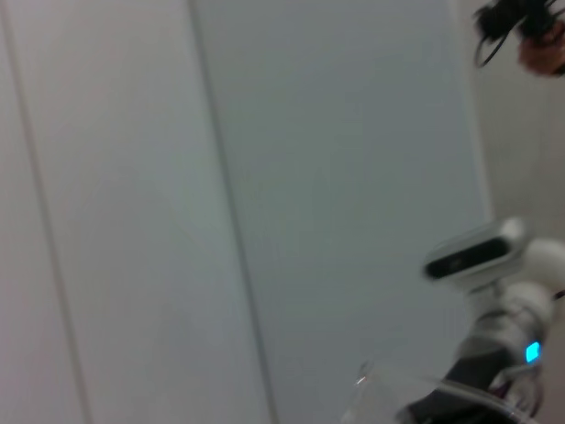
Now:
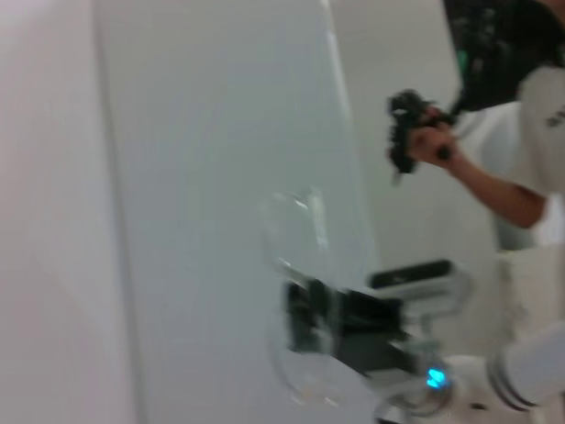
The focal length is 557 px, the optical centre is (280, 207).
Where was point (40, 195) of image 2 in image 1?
[149, 138]
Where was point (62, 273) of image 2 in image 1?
[176, 210]
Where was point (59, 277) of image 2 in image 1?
[174, 215]
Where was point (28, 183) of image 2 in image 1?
[137, 129]
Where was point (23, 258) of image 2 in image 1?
[141, 204]
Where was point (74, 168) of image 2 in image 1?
[176, 102]
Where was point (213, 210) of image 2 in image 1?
[313, 136]
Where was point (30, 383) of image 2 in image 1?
[160, 315]
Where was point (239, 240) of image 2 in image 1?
[341, 167]
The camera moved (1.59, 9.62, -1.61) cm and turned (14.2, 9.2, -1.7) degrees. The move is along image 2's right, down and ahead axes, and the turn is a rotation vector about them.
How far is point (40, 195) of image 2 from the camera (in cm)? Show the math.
Match in image 1: (149, 138)
Lens distortion: small
Corrected for the turn = (149, 138) rotated by (-14.2, -9.2, 1.7) degrees = (50, 272)
Parallax in y = 272 - 195 = 77 px
Pixels from centre = 272 - 207 = 65 px
Depth = (focal length * move down - pixels from centre * move ahead) / parallax = (557 * 9.62 - 65 * (-1.61)) / 77 = (5358.34 - (-104.65)) / 77 = 5462.99 / 77 = 70.9 cm
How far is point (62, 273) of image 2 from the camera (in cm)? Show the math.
Match in image 1: (176, 210)
Lens distortion: small
Corrected for the turn = (176, 210) rotated by (-14.2, -9.2, 1.7) degrees = (72, 350)
Parallax in y = 350 - 273 = 77 px
Pixels from centre = 350 - 207 = 143 px
Depth = (focal length * move down - pixels from centre * move ahead) / parallax = (557 * 9.62 - 143 * (-1.61)) / 77 = (5358.34 - (-230.23)) / 77 = 5588.57 / 77 = 72.6 cm
